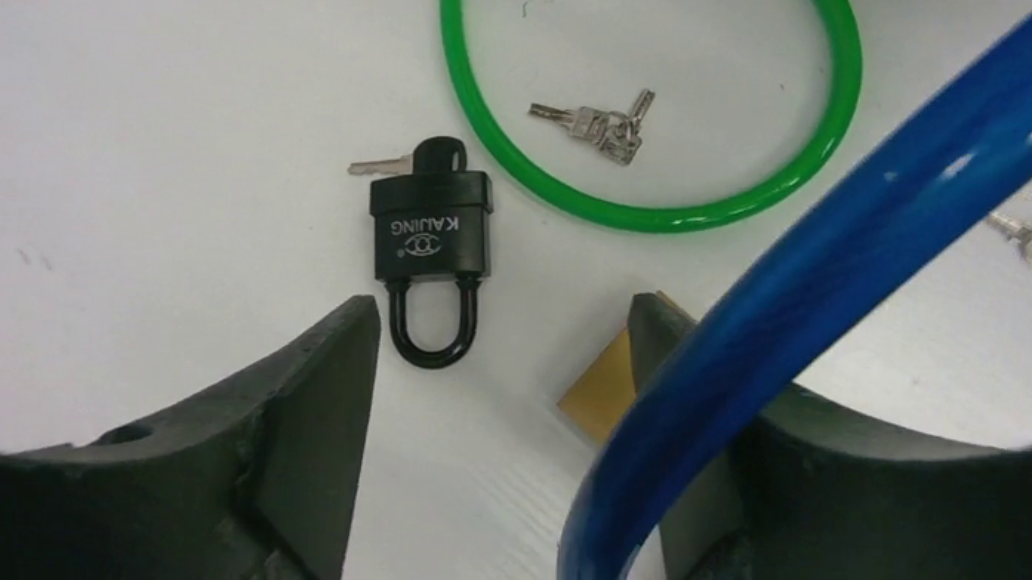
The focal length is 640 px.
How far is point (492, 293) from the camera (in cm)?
30.3
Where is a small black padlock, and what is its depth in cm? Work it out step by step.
Location: (431, 203)
Endpoints: (430, 139), (430, 367)
Size in the image = 367 - 139 = 228 px
Actual size ≈ 11.2 cm
Depth = focal length × actual size / size in the image = 640 × 11.2 / 228 = 31.4 cm
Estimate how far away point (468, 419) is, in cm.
28.8
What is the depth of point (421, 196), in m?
0.292
